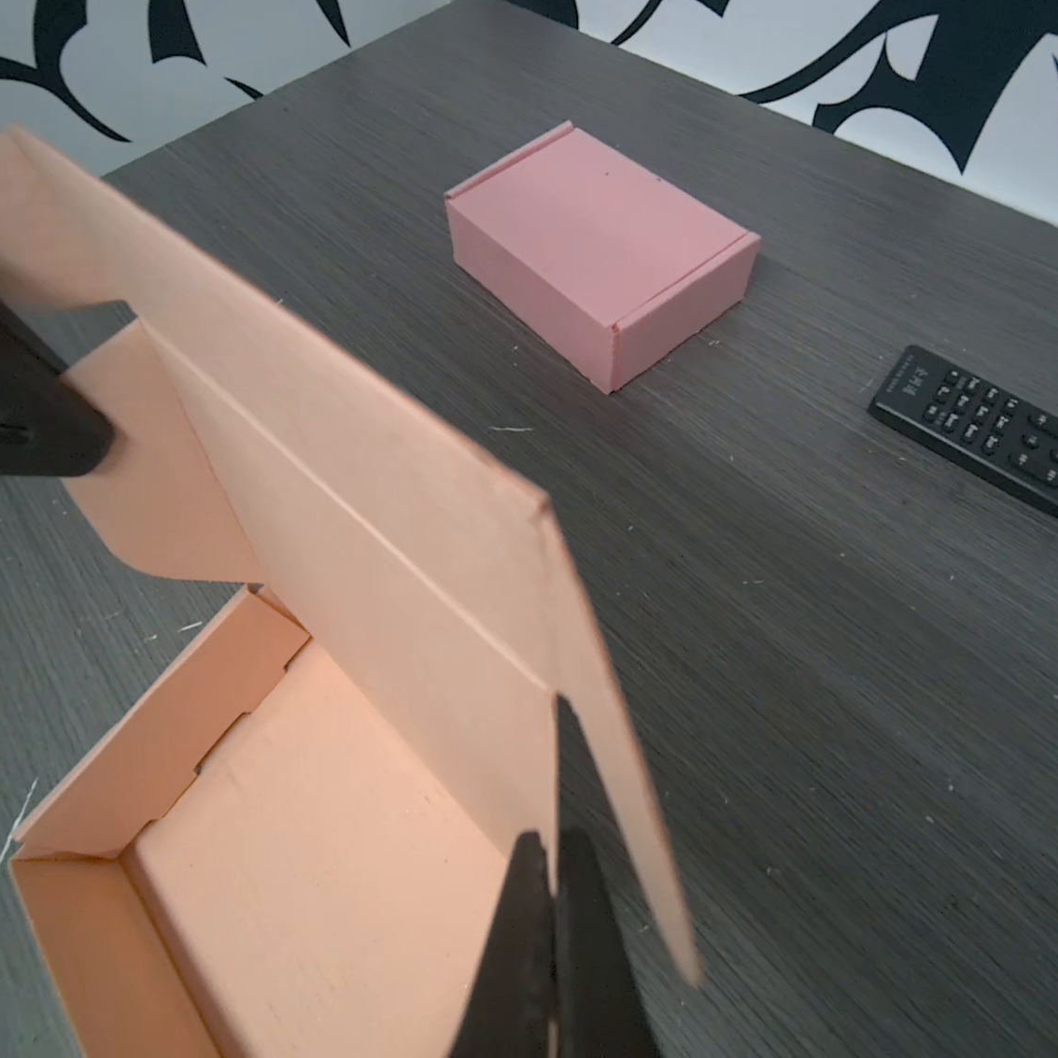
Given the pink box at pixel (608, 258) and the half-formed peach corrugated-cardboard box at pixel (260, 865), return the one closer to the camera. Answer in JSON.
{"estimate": "half-formed peach corrugated-cardboard box"}

